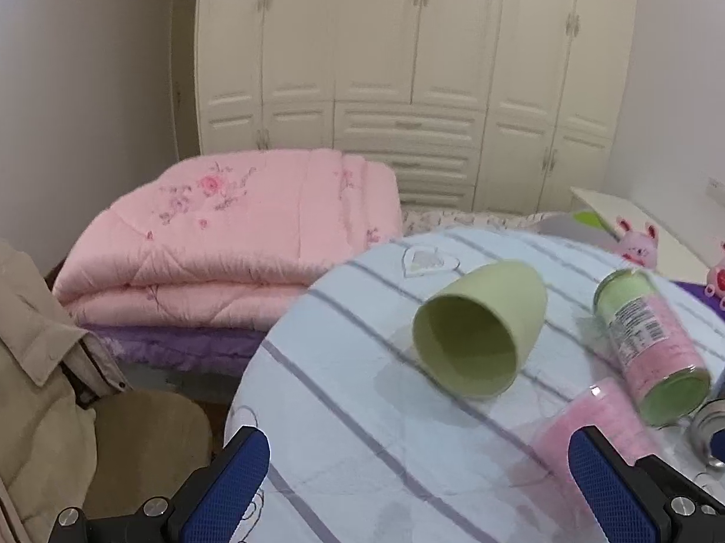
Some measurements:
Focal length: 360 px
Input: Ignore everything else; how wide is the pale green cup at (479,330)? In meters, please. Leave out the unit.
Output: 0.067
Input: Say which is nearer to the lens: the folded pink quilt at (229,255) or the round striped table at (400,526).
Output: round striped table
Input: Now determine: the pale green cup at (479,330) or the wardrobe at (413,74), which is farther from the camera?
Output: wardrobe
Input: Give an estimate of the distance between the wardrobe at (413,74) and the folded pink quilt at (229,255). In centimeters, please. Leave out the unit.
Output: 142.5
